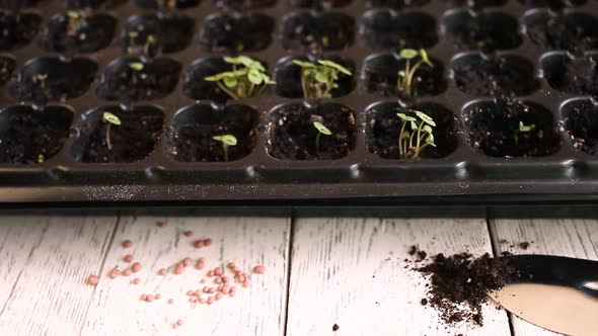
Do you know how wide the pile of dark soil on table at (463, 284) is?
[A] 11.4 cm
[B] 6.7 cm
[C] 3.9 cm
[C] 3.9 cm
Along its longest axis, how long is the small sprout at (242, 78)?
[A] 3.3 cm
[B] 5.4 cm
[A] 3.3 cm
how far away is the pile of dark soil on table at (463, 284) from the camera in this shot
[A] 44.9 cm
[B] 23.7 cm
[A] 44.9 cm
